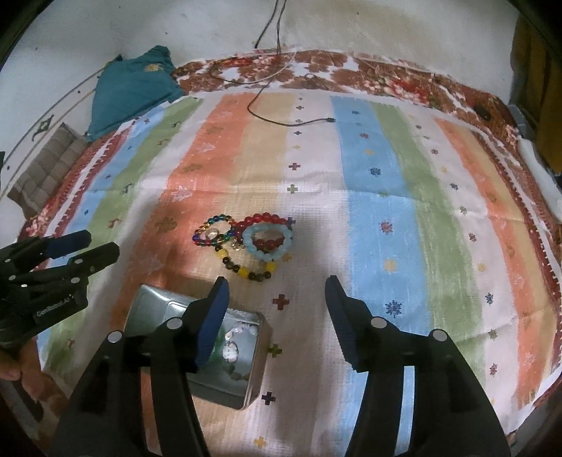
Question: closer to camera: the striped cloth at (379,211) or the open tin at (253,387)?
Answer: The open tin.

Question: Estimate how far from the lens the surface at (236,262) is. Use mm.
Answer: Approx. 273 mm.

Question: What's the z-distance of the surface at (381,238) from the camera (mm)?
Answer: Approx. 276 mm.

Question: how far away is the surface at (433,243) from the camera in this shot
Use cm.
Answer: Approx. 26.7 cm.

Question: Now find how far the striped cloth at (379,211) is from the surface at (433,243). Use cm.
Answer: Approx. 10.0 cm.

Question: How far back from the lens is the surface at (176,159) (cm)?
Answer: Approx. 39.4 cm.

